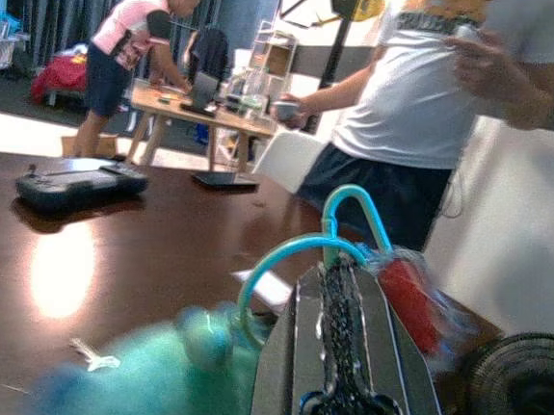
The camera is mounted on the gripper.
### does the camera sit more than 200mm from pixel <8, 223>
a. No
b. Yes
b

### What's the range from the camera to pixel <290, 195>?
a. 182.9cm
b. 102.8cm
b

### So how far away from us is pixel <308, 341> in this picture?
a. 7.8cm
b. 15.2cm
a

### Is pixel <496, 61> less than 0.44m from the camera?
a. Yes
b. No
b

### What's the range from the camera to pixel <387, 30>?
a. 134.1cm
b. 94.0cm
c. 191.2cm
b

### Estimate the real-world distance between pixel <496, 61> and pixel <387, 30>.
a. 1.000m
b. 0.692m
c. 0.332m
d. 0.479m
c

